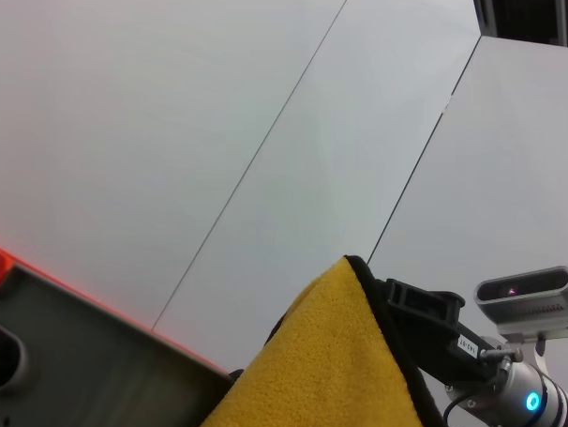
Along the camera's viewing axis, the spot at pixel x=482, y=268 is 94.8 cm out.
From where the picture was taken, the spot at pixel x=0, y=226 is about 46.8 cm away.
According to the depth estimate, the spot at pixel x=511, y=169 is 101.7 cm from the camera.
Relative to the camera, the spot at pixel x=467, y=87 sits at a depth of 112.4 cm.
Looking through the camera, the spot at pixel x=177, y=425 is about 30.8 cm away.
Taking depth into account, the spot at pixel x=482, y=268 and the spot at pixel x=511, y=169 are 19.7 cm apart.
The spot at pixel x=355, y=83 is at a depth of 85.2 cm.
